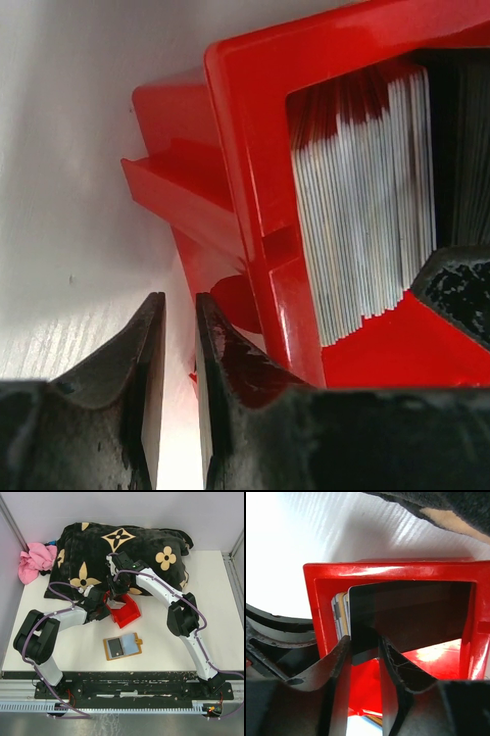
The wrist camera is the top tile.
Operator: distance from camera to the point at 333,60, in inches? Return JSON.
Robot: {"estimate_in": 3.1}
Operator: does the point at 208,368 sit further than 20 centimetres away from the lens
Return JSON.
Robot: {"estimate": false}
